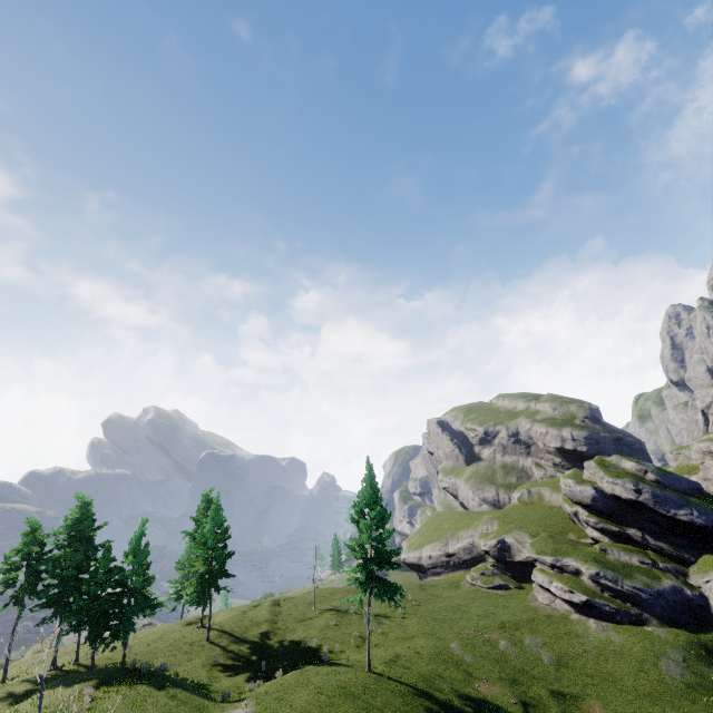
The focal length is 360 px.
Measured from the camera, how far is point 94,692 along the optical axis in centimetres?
2284

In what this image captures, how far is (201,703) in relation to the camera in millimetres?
22344

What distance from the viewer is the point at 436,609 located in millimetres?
39531

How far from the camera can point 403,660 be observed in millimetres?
29375

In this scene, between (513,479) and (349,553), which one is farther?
(513,479)

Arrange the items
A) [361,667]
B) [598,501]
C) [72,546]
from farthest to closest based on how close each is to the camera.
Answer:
[598,501]
[72,546]
[361,667]

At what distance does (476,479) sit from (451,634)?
133 ft

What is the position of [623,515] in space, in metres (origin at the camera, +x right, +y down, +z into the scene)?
(31.50, 18.74, 42.09)

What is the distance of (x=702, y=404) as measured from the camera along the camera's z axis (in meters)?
71.5

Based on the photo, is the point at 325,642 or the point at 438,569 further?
the point at 438,569

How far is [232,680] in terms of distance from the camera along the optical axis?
28.5m

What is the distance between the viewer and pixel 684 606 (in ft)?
115

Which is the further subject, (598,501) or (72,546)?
(598,501)

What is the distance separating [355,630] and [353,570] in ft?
44.5

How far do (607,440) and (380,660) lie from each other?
183 ft

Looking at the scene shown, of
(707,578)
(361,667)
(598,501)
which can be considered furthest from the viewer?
(598,501)

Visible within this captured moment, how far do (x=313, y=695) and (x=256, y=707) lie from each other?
11.6ft

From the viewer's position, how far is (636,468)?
140 feet

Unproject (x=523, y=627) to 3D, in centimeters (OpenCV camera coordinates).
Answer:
(1648, 2685, 3528)

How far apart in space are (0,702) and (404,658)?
29768 mm

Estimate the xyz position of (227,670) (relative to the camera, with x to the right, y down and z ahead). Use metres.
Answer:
(-10.92, 26.62, 30.27)

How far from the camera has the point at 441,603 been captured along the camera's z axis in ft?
135

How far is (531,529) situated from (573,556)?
31.3ft
